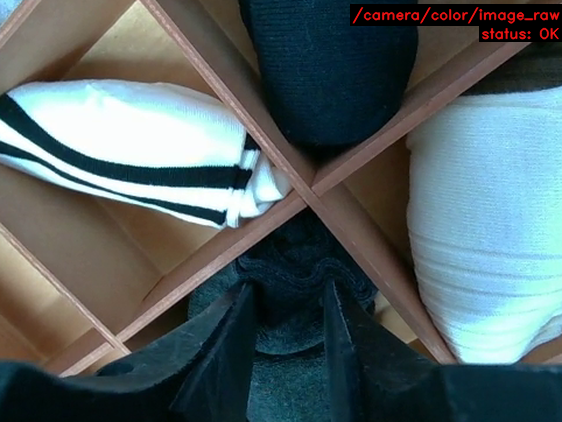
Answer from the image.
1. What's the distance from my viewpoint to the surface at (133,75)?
Maybe 16.0 cm.
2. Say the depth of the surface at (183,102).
Somewhere near 13.8 cm.
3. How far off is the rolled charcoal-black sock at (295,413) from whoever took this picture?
I'd estimate 15.5 cm.
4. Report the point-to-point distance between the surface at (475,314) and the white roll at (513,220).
I get 2.9 cm.
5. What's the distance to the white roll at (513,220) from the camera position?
I'd estimate 11.3 cm.
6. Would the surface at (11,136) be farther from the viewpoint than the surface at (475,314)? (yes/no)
Yes
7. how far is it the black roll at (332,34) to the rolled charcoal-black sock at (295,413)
12.0 cm or so.
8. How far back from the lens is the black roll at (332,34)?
It's roughly 11.2 cm from the lens.
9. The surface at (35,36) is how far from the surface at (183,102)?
The distance is about 4.2 cm.
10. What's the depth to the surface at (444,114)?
Depth: 11.7 cm.
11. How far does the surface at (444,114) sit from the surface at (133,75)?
Approximately 10.4 cm.
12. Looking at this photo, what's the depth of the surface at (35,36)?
I'd estimate 13.0 cm.
